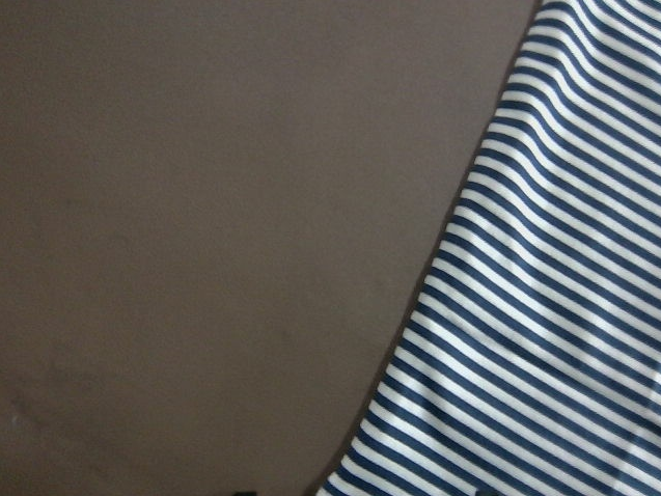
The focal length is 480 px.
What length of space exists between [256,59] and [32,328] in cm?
11.5

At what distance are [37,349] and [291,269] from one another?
85 millimetres

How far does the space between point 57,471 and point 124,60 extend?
0.136m

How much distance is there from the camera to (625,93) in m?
0.166

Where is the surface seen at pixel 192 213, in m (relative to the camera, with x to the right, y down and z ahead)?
(-0.046, -0.011, 0.160)

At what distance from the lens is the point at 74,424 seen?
15.1 cm

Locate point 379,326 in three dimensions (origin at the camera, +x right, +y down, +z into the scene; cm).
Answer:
(1.6, 2.5, 15.6)

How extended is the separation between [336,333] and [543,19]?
0.130 meters

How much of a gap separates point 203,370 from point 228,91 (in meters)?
0.093

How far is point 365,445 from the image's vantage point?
0.150m

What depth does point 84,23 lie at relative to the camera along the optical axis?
0.548 ft

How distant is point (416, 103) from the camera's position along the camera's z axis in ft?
0.540

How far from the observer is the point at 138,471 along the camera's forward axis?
150 mm

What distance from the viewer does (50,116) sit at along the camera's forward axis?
16.3 cm

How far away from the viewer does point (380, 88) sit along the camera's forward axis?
0.542 ft

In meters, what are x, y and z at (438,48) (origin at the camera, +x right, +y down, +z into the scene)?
(0.037, -0.069, 0.167)

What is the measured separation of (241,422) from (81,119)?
114 mm

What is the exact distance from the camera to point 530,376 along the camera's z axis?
153 mm
